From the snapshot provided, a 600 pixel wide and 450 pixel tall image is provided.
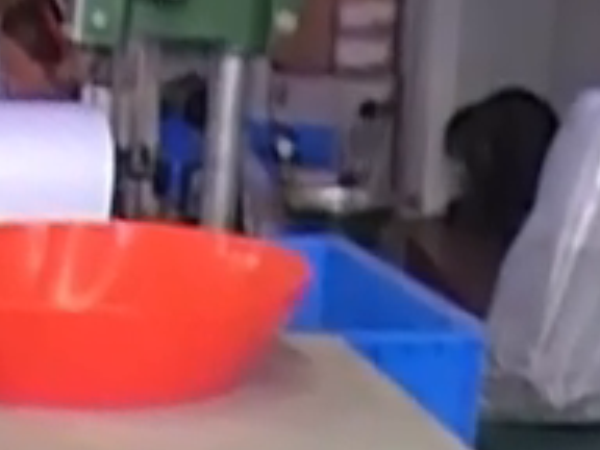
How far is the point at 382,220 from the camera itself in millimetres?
1614

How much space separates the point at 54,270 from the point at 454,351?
0.22m

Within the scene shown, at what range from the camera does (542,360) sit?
111.0cm

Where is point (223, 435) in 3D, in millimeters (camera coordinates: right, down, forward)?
(-30, 83, 696)

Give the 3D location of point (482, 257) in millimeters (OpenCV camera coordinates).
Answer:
(147, 27, 1468)

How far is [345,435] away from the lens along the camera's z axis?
70.4 cm

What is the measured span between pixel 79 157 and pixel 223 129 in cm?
30.9

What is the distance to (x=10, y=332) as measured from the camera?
0.68m

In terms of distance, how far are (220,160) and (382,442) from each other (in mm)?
694

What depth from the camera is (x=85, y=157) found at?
1028mm

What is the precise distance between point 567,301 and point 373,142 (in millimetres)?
492

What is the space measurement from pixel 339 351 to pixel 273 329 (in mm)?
32

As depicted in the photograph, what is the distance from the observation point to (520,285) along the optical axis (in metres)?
1.19

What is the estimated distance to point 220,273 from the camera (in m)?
0.81

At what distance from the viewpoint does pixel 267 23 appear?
51.97 inches

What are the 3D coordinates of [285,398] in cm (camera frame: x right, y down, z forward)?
(-0.6, 7.3, 74.9)

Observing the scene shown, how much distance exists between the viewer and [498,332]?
1212 millimetres
